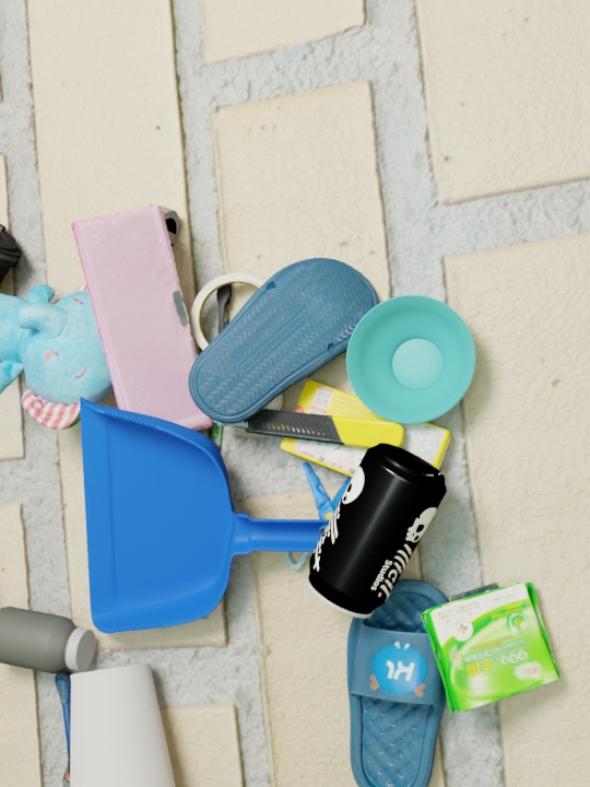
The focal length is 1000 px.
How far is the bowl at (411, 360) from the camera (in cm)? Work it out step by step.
Edge pixels: (345, 360), (476, 360)
Actual span ≈ 12.5 cm
Span in the image = 476 − 345 = 131 px
Depth = focal length × actual span / span in the image = 1000 × 12.5 / 131 = 95.4 cm
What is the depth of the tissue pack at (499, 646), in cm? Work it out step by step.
Edge pixels: (436, 661), (545, 627)
Actual span ≈ 10.4 cm
Span in the image = √((545 − 436)² + (661 − 627)²) = 114 px
Depth = focal length × actual span / span in the image = 1000 × 10.4 / 114 = 91.2 cm
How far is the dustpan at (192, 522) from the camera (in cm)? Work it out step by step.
Edge pixels: (85, 523), (327, 523)
Actual span ≈ 23.8 cm
Span in the image = 327 − 85 = 242 px
Depth = focal length × actual span / span in the image = 1000 × 23.8 / 242 = 98.3 cm
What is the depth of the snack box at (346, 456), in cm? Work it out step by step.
Edge pixels: (294, 409), (442, 464)
Actual span ≈ 15.4 cm
Span in the image = √((442 − 294)² + (464 − 409)²) = 158 px
Depth = focal length × actual span / span in the image = 1000 × 15.4 / 158 = 97.5 cm
